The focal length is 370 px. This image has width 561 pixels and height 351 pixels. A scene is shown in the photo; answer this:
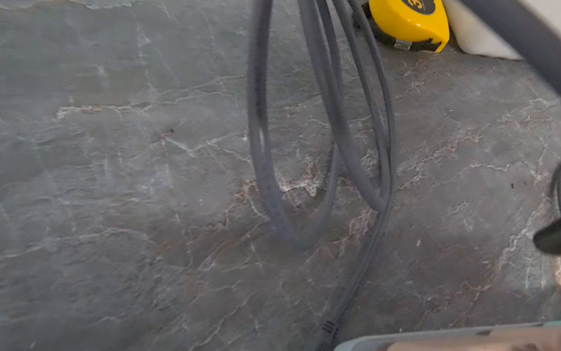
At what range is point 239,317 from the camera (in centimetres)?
15.9

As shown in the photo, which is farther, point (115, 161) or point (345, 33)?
point (345, 33)

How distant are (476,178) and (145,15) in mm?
208

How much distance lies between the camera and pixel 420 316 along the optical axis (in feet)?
0.552

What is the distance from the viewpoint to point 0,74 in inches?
7.52

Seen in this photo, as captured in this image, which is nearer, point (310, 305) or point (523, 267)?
point (310, 305)

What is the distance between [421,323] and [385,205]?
0.193 feet

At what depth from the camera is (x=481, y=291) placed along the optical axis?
17.9 cm

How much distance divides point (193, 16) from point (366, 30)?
106 millimetres

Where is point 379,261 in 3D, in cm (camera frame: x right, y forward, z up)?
(5.0, 17.8, -4.1)

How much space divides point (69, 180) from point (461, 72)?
24.4 centimetres

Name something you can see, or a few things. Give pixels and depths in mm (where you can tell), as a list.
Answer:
- yellow tape measure (409, 7): 233 mm
- grey cable (334, 109)

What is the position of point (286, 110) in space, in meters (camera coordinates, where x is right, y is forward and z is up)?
(0.005, 0.210, 0.034)

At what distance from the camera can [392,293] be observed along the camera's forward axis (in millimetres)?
172

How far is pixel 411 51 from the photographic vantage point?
254 mm

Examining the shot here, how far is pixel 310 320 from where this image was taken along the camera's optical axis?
161mm

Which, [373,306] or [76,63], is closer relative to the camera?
[373,306]

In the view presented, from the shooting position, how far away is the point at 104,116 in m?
0.190
